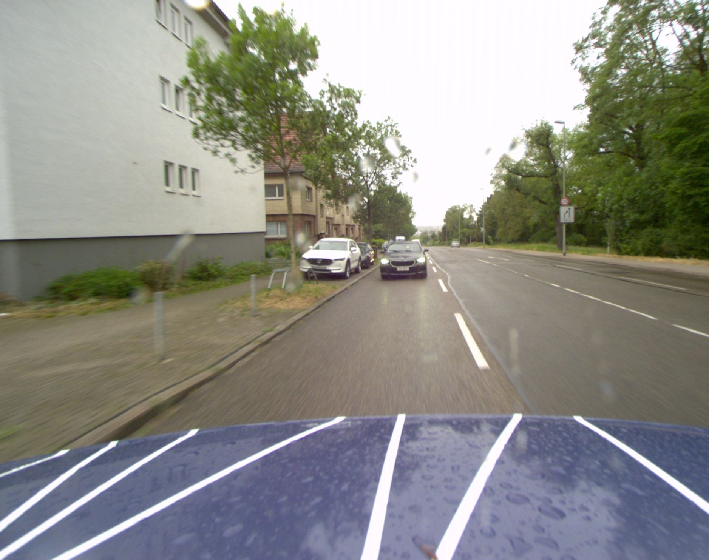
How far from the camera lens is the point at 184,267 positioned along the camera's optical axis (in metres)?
13.1

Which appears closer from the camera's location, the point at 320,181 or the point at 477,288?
the point at 477,288

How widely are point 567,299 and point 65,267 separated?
39.6ft

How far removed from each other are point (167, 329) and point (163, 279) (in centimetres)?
381

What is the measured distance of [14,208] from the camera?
25.9 ft

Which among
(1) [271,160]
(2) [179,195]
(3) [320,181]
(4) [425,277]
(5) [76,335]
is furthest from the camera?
(3) [320,181]

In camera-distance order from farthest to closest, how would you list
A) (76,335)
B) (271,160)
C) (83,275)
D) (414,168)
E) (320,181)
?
1. (320,181)
2. (414,168)
3. (83,275)
4. (271,160)
5. (76,335)

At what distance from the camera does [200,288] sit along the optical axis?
11.8 m

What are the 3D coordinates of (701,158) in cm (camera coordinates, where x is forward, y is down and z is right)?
(1325, -551, 1604)

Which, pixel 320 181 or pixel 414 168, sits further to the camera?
pixel 320 181

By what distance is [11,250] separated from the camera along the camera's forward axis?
7985 mm

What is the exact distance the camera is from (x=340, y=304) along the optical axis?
9.48 meters

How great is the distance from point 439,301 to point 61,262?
8.99 metres

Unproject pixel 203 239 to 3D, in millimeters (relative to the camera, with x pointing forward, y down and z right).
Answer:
(14049, -1627, -5614)

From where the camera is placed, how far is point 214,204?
574 inches

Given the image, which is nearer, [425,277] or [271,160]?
[271,160]

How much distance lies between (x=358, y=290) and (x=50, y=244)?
7.73 metres

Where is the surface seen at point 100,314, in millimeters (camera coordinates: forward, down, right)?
(8287, 671, -5271)

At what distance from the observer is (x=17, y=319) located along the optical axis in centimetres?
790

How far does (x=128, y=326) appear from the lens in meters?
7.57

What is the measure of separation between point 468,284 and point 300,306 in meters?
6.06

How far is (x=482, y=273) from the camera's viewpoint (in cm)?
1494

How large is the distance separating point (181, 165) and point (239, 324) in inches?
311
